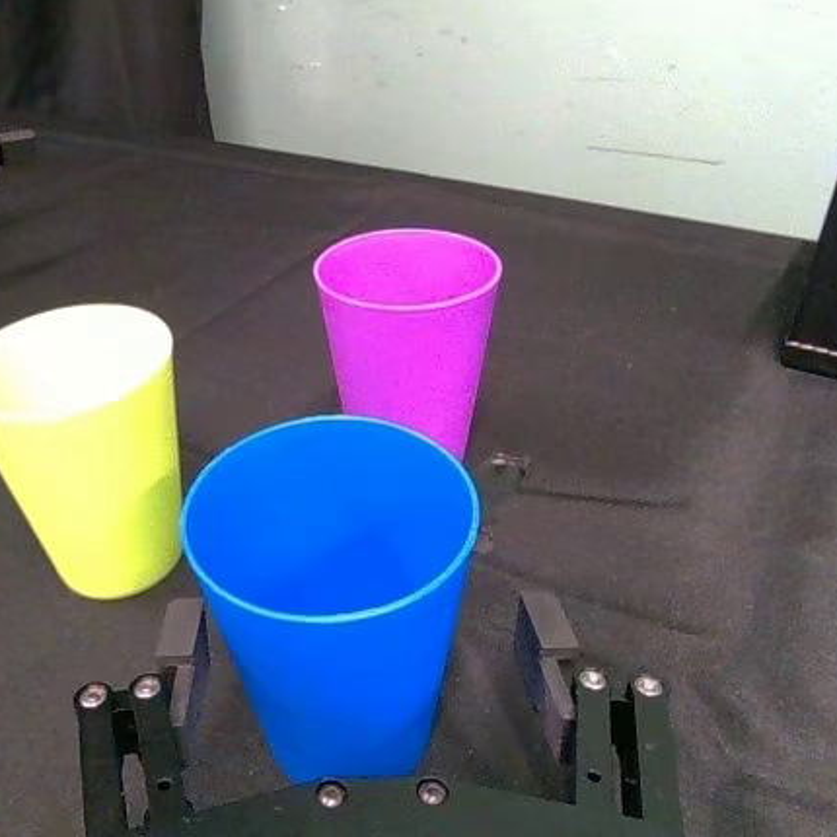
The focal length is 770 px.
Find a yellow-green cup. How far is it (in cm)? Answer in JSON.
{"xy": [74, 444], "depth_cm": 20.5}
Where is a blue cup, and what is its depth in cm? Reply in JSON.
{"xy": [331, 565], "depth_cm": 21.5}
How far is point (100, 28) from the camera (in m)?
0.904
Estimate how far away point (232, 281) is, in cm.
44.9
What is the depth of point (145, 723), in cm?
14.6
